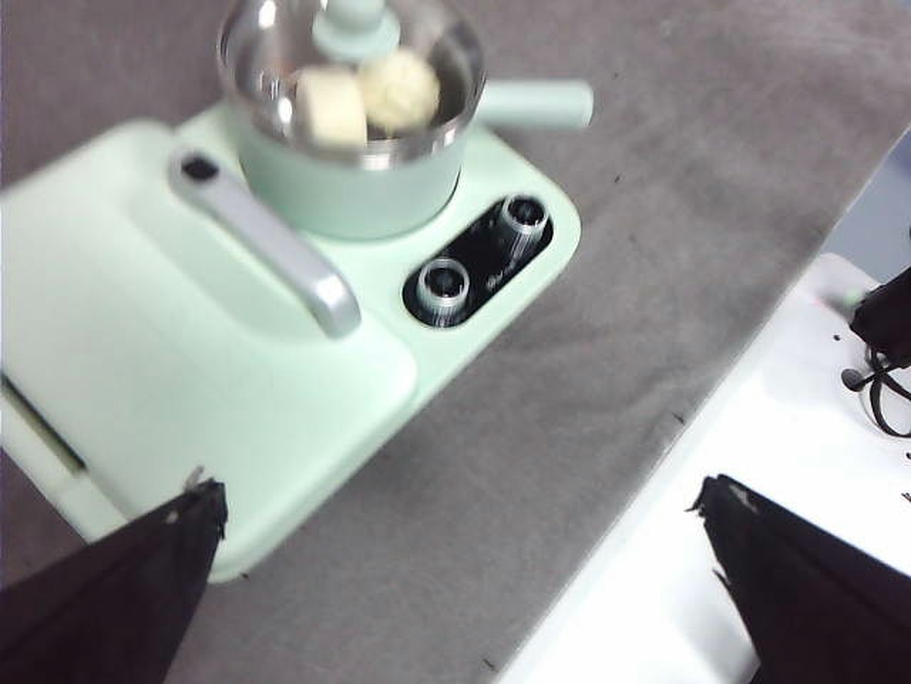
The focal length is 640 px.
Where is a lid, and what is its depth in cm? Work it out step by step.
Location: (367, 84)
Endpoints: (224, 84), (481, 84)
Size in pixels = 481 − 224 = 257 px
True size ≈ 14.9 cm
Depth = focal length × true size ÷ size in pixels = 640 × 14.9 ÷ 257 = 37.1 cm
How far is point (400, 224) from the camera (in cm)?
42.9
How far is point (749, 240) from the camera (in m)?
0.566
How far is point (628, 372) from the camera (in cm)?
49.0
